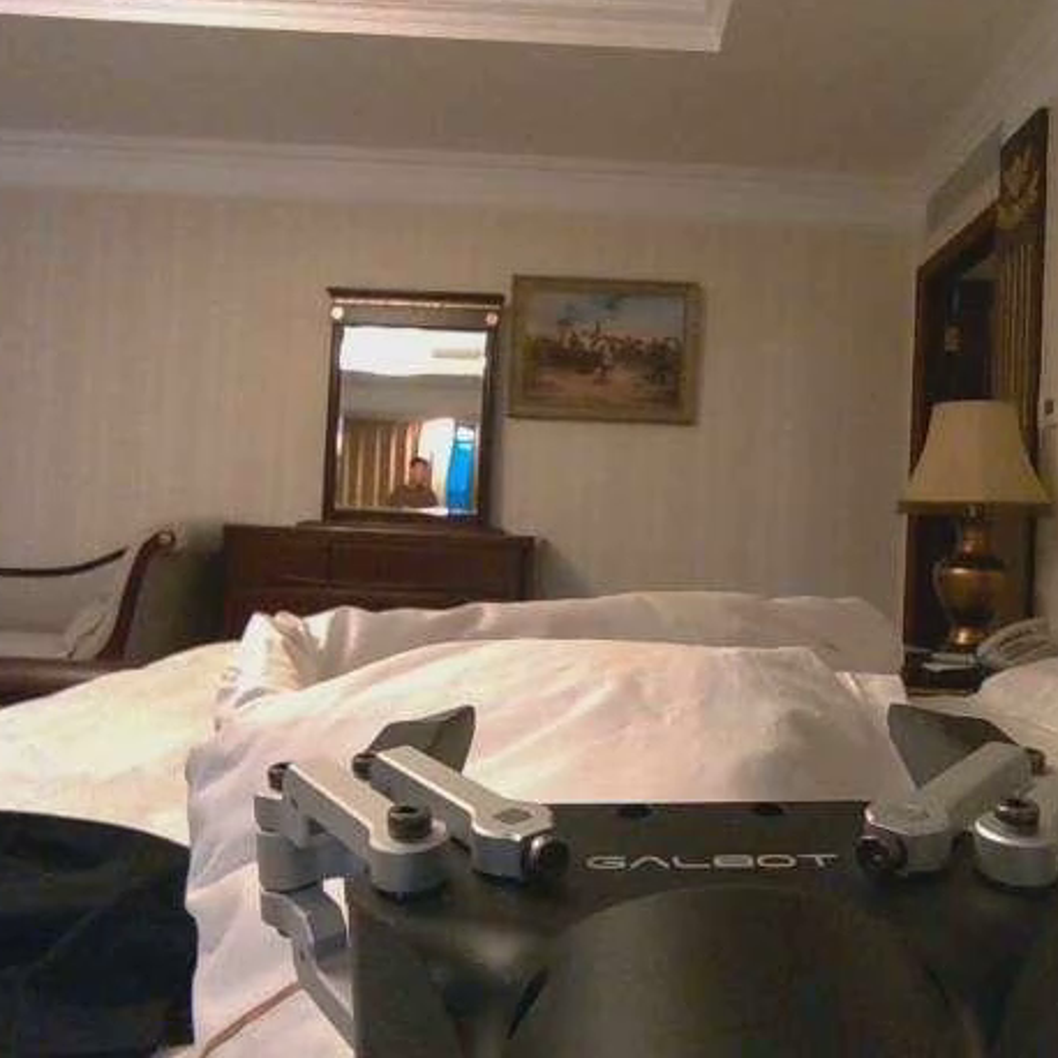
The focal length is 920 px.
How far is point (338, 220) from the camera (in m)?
3.655
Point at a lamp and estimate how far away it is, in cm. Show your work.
Pixel: (971, 470)
Edges: (938, 598), (1009, 405)
Apparent span = √((1009 - 938)² + (598 - 405)²) = 206 px
Actual span ≈ 55.5 cm
Distance from the camera = focal length · actual span / apparent span = 920 · 55.5 / 206 = 247.9 cm
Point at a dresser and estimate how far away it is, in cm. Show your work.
Pixel: (315, 567)
Edges: (225, 580), (532, 580)
Apparent span = 532 - 225 = 307 px
Actual span ≈ 107.4 cm
Distance from the camera = focal length · actual span / apparent span = 920 · 107.4 / 307 = 321.9 cm
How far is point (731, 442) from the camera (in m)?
3.680
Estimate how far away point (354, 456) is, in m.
3.619
